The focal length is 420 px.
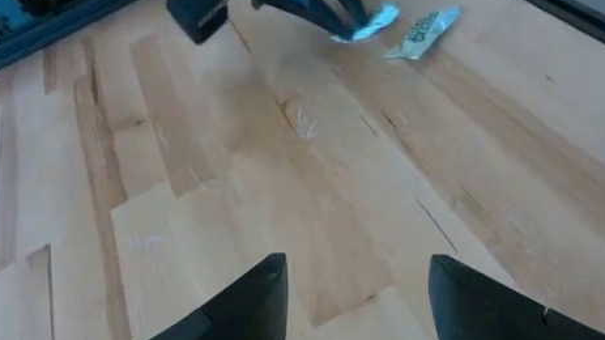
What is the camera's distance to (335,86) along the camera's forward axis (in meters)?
0.294

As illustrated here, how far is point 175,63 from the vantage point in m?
0.371

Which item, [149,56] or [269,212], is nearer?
[269,212]

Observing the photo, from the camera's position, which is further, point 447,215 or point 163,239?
point 163,239

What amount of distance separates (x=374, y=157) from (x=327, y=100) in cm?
6.3

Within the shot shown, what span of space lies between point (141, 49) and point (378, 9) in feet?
0.717

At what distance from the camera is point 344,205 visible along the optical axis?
0.761 ft

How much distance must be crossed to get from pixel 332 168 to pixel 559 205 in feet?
0.395

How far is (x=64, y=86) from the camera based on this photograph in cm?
39.9

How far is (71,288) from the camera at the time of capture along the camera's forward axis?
0.251m

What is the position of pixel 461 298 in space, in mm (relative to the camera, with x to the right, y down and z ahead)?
(32, 26, 83)

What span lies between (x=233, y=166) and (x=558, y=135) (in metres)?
0.190

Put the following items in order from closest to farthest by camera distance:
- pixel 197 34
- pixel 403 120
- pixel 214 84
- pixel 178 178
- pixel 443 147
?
pixel 443 147 → pixel 403 120 → pixel 178 178 → pixel 197 34 → pixel 214 84

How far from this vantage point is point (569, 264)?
0.178 metres

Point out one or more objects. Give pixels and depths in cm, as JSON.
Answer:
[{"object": "sachet", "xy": [425, 32], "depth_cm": 28.9}]

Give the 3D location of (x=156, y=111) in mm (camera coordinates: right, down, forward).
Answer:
(-113, -45, 336)

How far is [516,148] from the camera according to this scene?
0.222 metres

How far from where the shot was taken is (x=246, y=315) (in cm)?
7.0
